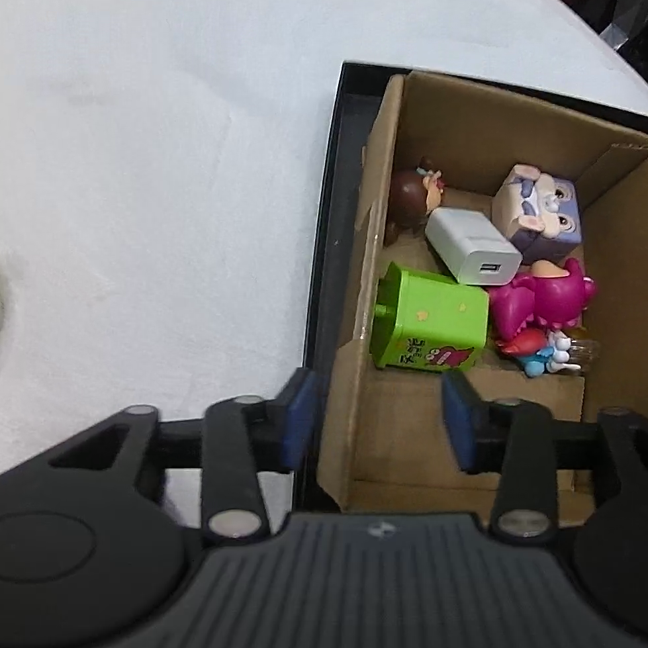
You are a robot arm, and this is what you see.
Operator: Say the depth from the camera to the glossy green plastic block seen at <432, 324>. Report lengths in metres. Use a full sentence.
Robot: The glossy green plastic block seen at <432, 324> sits 0.231 metres from the camera.
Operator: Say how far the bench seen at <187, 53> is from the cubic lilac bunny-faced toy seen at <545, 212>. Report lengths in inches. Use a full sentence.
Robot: distance from the bench seen at <187, 53> to the cubic lilac bunny-faced toy seen at <545, 212> is roughly 11.0 inches
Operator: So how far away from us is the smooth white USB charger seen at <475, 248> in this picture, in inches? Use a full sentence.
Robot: In camera coordinates, the smooth white USB charger seen at <475, 248> has a depth of 9.6 inches.
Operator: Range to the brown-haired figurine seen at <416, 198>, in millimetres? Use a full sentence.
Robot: The z-distance from the camera to the brown-haired figurine seen at <416, 198> is 263 millimetres.
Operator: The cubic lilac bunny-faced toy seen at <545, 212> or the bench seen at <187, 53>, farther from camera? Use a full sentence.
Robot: Checking the cubic lilac bunny-faced toy seen at <545, 212> against the bench seen at <187, 53>, the farther from the camera turns out to be the bench.
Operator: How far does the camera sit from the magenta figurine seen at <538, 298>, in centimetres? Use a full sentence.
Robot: The magenta figurine seen at <538, 298> sits 26.1 centimetres from the camera.
